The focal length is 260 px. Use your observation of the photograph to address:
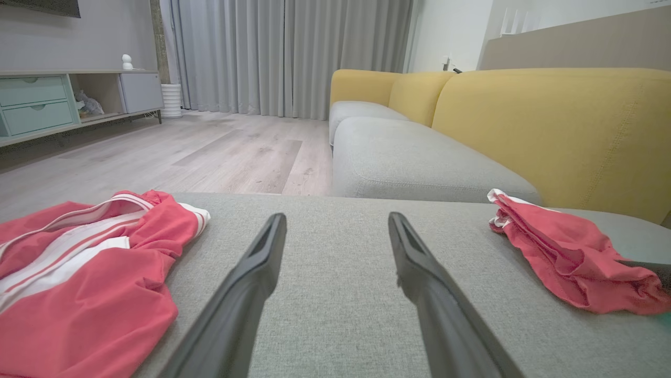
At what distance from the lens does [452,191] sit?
0.67 metres

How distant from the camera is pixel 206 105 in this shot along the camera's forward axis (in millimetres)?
3555

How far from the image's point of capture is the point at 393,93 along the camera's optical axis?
256.9 cm

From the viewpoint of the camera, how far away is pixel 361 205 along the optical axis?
0.42 metres

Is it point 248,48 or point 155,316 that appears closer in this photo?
point 155,316

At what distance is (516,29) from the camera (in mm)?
1559

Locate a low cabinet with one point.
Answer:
[52, 100]

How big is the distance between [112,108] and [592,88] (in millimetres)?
2990

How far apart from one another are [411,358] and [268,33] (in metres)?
3.91

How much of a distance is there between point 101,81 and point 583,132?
9.871ft

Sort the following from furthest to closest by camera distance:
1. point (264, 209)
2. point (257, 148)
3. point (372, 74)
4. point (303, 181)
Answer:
point (372, 74)
point (257, 148)
point (303, 181)
point (264, 209)

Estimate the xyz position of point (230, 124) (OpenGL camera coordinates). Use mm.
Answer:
(-1192, 872, -2872)

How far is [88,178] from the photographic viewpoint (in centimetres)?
129.0

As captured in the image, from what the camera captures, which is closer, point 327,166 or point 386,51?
point 327,166

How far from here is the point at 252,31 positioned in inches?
126.73

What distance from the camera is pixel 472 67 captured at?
173.8 centimetres

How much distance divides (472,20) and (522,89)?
1.29 m

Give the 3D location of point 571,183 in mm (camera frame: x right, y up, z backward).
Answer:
(643, 48, -673)
